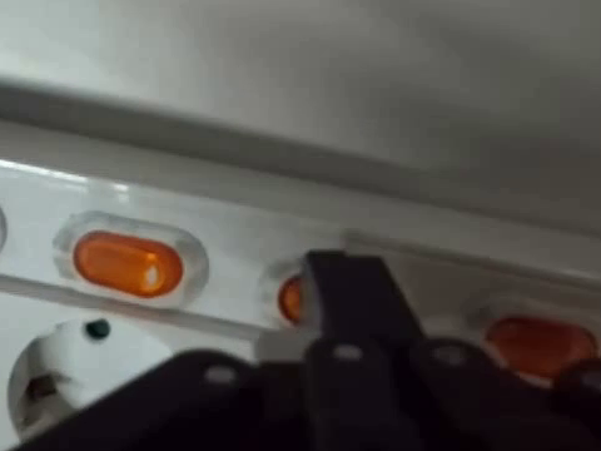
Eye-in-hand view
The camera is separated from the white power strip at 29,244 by 19 centimetres.
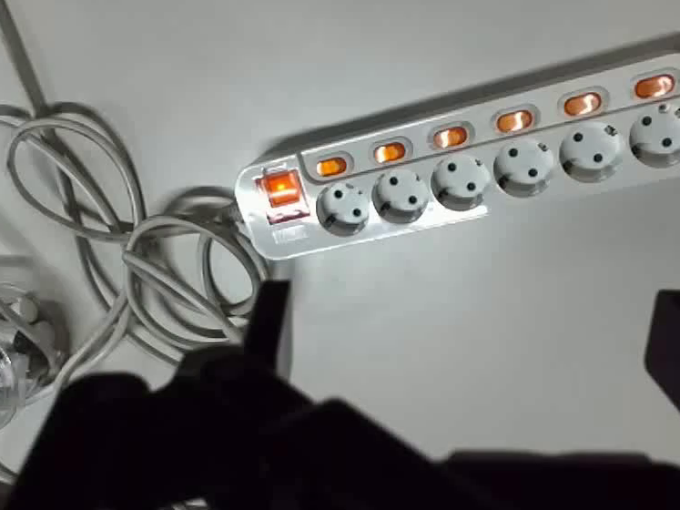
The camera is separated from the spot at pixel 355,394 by 57 centimetres.
